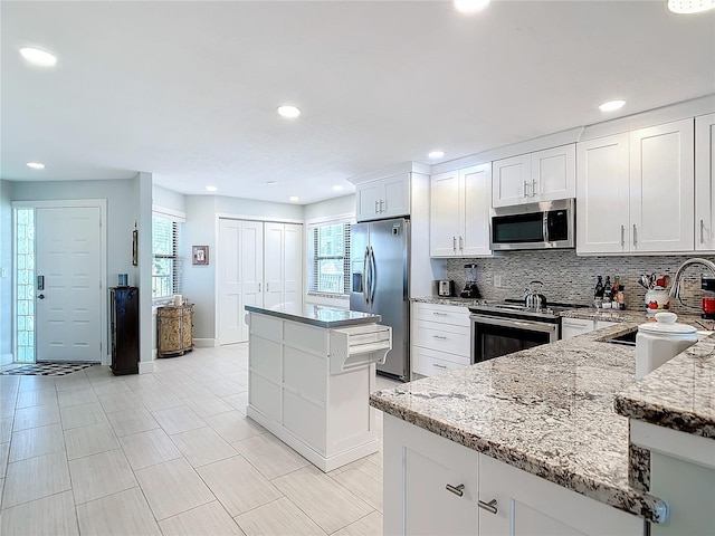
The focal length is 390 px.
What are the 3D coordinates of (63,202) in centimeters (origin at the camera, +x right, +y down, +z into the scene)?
(-401, -89, 527)

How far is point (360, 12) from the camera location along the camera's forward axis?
5.67ft

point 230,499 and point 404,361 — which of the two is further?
point 404,361

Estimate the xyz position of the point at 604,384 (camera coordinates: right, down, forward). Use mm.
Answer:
(797, 376, 1245)

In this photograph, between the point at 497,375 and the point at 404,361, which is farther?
the point at 404,361

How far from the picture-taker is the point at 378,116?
9.66ft

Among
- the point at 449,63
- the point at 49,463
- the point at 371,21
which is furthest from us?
the point at 49,463

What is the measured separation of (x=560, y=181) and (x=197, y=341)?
18.3 ft

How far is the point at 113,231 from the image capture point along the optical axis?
526cm

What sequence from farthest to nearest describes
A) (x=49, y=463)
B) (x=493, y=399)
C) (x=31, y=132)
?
(x=31, y=132) → (x=49, y=463) → (x=493, y=399)

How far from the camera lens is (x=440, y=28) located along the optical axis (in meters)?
1.84

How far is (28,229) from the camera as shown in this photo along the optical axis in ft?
17.5

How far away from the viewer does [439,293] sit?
4586 mm

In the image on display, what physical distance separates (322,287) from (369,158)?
11.4 ft

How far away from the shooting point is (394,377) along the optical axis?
4.52 m

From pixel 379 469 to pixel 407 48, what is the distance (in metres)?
2.53

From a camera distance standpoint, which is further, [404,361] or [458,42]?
[404,361]

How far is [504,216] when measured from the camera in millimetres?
3764

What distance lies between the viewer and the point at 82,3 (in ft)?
5.50

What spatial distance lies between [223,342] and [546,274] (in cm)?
496

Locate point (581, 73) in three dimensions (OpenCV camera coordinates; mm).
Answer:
(1309, -1140, 2260)

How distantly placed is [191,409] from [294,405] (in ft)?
4.41

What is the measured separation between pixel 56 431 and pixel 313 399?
2.19m
